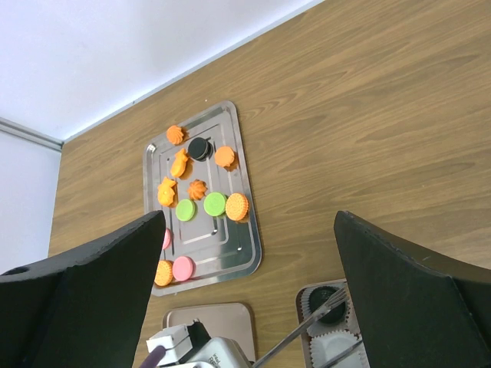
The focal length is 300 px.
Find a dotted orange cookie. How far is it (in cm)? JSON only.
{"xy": [238, 203], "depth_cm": 51.5}
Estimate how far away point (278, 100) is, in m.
0.555
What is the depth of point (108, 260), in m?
0.086
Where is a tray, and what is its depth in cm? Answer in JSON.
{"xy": [222, 245], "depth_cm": 53.2}
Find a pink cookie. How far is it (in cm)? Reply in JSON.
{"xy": [182, 267], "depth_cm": 55.4}
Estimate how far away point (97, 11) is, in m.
0.566
